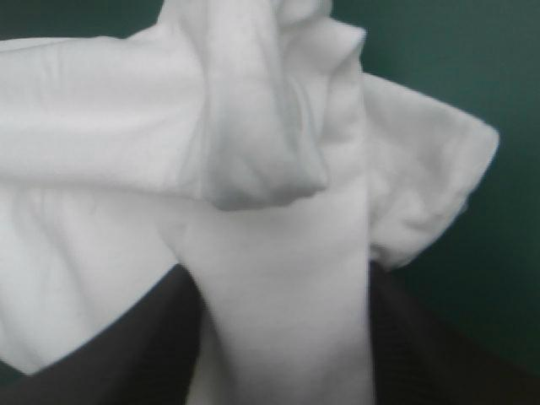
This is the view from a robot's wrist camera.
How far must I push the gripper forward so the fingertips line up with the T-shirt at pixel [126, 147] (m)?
0.018 m
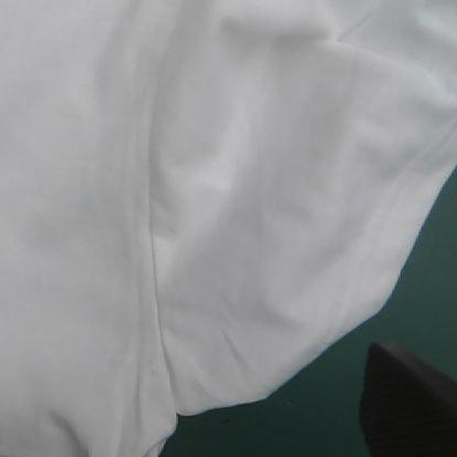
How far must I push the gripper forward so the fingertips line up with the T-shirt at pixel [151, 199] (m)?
0.095 m
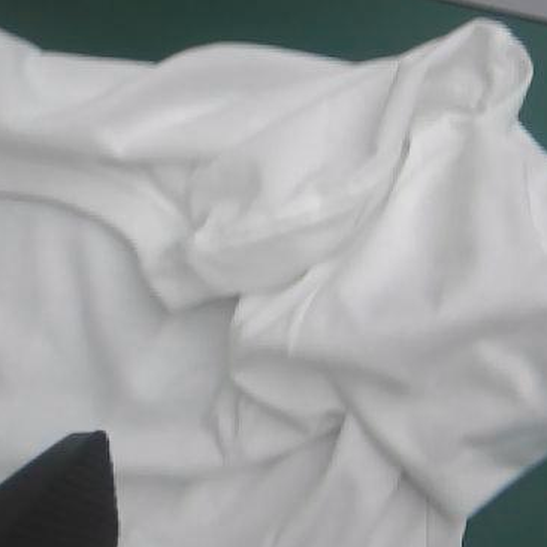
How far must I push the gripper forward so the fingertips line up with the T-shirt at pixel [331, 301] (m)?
0.171 m
